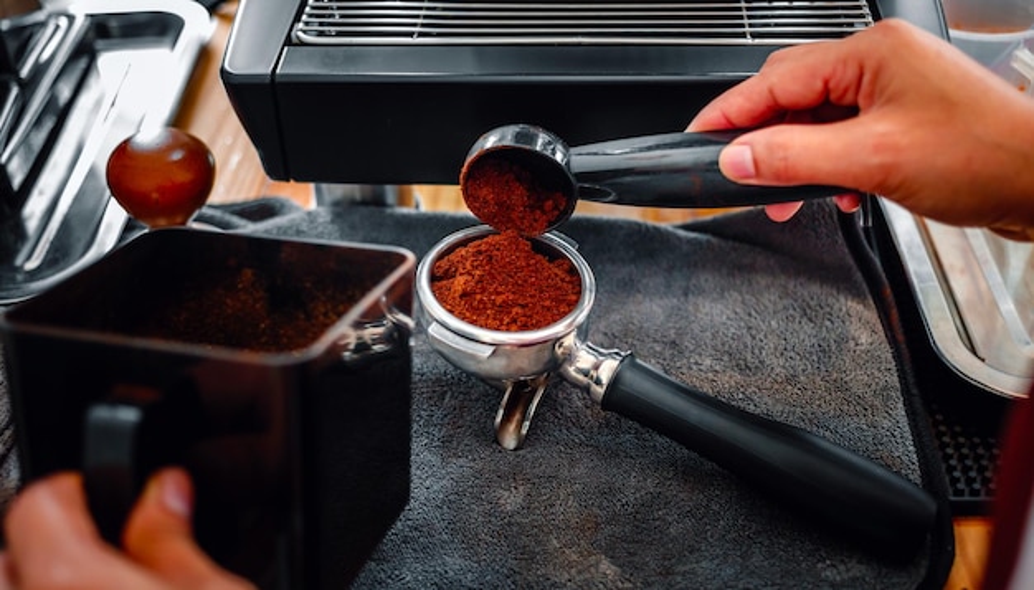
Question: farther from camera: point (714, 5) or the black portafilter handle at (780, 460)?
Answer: point (714, 5)

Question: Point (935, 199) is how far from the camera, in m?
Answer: 0.519 meters

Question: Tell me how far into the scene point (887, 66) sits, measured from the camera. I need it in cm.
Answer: 52.5 centimeters

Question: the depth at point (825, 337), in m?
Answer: 0.637 meters

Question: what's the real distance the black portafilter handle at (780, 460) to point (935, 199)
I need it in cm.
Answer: 10.8 centimeters

